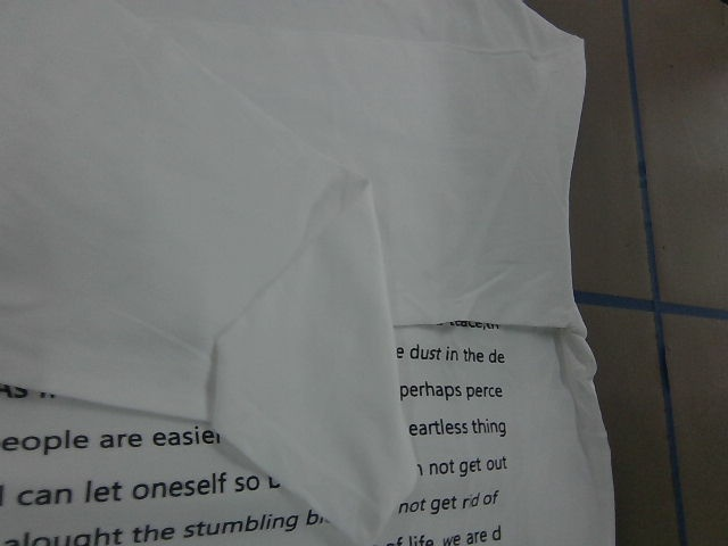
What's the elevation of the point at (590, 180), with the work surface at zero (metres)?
0.000
